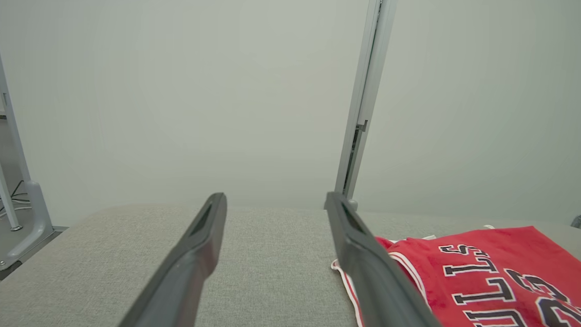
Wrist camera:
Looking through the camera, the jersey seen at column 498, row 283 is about 26.3 centimetres away.
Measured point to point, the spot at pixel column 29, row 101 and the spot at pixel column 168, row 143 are 38.3 centimetres apart.
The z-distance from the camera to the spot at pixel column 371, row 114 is 75.7 centimetres.
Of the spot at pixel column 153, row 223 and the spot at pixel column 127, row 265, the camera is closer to the spot at pixel column 127, row 265.
